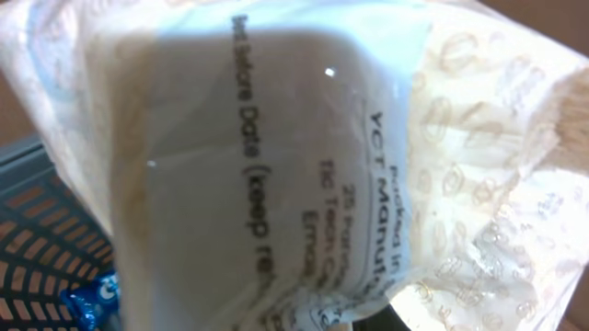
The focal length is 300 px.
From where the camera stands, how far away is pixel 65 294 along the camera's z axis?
37.1 cm
